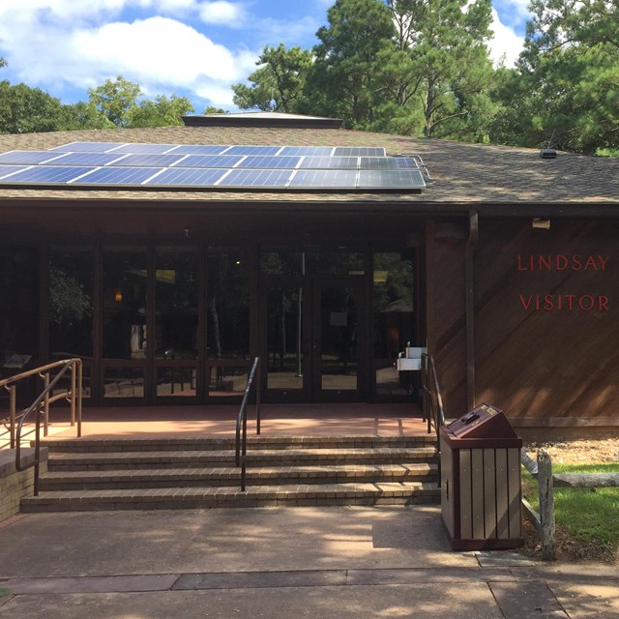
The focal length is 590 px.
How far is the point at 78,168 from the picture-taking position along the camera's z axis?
994 cm

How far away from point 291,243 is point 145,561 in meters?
6.25

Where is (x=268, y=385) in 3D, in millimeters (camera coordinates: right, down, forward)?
(-695, 1284, 9984)

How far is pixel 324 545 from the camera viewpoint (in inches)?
202

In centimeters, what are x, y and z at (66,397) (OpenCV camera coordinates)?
(-350, 126, 851)

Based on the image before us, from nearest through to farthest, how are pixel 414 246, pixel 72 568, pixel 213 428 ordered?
1. pixel 72 568
2. pixel 213 428
3. pixel 414 246

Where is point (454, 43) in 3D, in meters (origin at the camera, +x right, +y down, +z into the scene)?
(8.10, -14.93, 33.09)

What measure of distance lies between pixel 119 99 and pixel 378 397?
135 feet

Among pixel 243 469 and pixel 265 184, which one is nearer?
pixel 243 469

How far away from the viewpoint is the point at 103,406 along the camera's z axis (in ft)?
32.4

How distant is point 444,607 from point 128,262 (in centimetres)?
793

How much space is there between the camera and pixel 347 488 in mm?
6312

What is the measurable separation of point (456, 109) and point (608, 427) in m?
29.5

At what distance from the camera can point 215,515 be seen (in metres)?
5.99

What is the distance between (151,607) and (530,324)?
20.5 ft

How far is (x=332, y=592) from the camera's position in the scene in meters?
4.22

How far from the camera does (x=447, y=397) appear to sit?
8.30m

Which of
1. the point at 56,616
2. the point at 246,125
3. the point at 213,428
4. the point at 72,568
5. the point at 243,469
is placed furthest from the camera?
the point at 246,125

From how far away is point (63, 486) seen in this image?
6520mm

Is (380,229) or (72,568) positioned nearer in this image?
(72,568)

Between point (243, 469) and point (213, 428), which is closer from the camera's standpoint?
point (243, 469)

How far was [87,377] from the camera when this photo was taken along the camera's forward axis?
10.0 meters

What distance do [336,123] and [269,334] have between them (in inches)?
351
